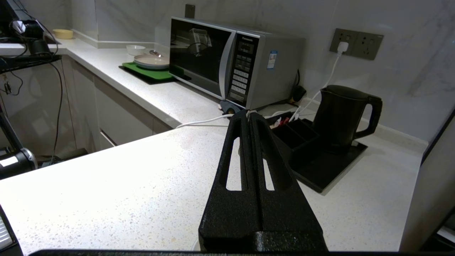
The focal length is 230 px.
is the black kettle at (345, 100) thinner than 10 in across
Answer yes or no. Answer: Yes.
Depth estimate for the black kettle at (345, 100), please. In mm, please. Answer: 660 mm.
